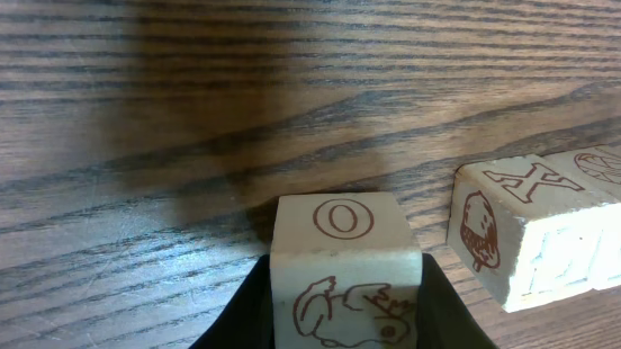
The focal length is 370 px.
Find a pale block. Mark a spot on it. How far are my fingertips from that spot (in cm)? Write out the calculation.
Where the fingertips would meet: at (336, 276), depth: about 9.5 cm
Pale block: at (344, 248), depth: about 7.6 cm
Forward = object depth - fingertip depth = 7.6 - 9.5 = -1.9 cm
Right of the fingertips: about 0.2 cm
Down from the fingertips: about -1.3 cm
Straight-line distance = sqrt(forward^2 + right^2 + down^2) = sqrt((-1.9)^2 + 0.2^2 + (-1.3)^2) = 2.3 cm
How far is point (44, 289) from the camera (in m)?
0.090
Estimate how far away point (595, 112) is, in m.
0.117
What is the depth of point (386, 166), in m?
0.103
